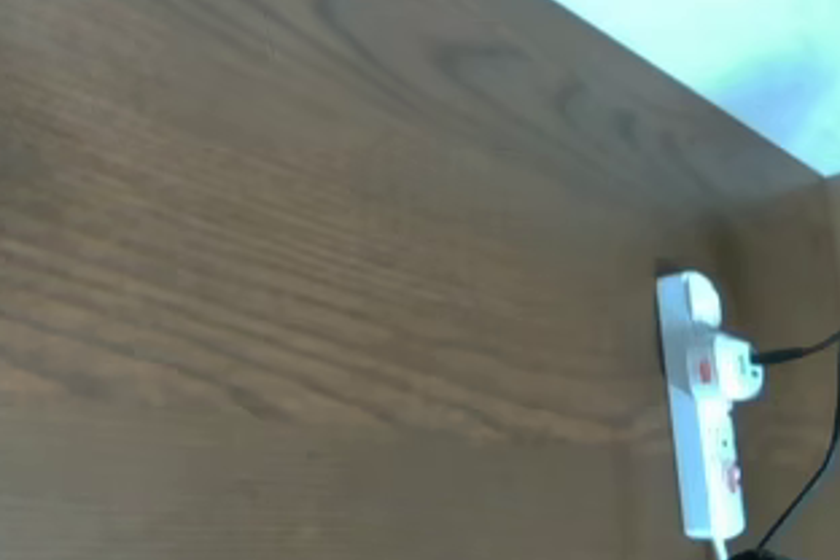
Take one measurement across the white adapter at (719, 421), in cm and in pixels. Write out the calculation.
Physical size: about 20.4 cm
Edge pixels: (702, 275), (734, 537)
Apparent size = sqrt((734 - 702)^2 + (537 - 275)^2) = 264 px
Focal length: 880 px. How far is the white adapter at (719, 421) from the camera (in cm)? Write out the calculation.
Depth = focal length * physical size / apparent size = 880 * 20.4 / 264 = 68.0 cm
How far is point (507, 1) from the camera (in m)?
0.650
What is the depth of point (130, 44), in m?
0.413
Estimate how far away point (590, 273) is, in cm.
64.9
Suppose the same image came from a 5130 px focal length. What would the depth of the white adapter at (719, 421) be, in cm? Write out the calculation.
Depth = focal length * physical size / apparent size = 5130 * 20.4 / 264 = 396.4 cm
